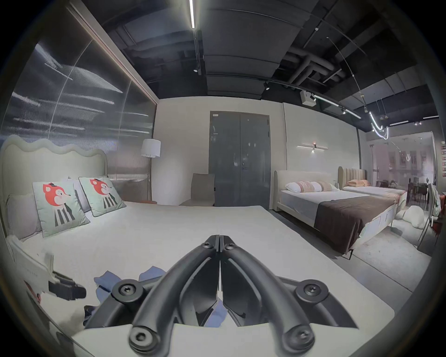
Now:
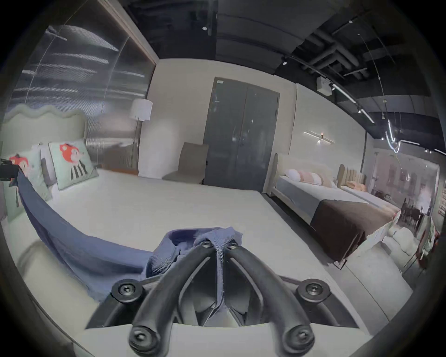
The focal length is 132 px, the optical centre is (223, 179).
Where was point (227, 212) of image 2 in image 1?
[236, 220]
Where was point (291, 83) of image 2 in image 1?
[277, 104]
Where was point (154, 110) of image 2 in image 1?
[162, 148]
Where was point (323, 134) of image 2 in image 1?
[316, 143]
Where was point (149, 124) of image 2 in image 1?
[158, 160]
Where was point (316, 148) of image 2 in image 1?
[312, 157]
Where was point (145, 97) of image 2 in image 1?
[151, 134]
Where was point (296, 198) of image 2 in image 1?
[298, 207]
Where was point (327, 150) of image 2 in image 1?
[323, 157]
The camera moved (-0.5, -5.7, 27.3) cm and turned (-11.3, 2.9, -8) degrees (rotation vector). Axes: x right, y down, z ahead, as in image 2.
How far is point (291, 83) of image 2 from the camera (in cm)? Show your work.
Match in image 1: (277, 104)
Lens distortion: too large to triangulate
Estimated depth ≈ 230.8 cm
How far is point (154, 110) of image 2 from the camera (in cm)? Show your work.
Match in image 1: (162, 148)
Lens distortion: too large to triangulate
Estimated depth ≈ 222.3 cm
